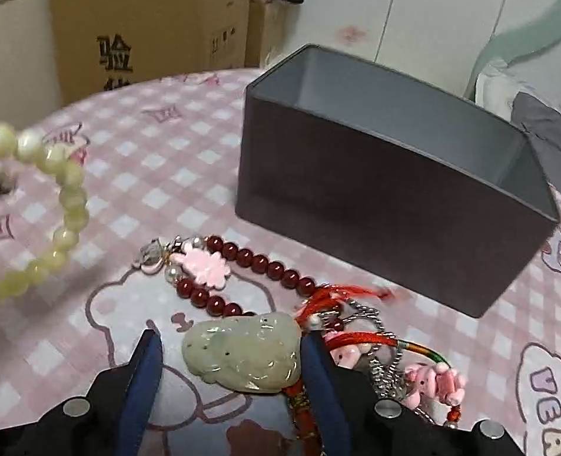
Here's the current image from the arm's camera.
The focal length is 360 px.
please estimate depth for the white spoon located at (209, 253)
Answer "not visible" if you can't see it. not visible
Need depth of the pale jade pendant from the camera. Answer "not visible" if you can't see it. 12.0 cm
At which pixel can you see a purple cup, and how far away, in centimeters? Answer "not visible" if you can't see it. not visible
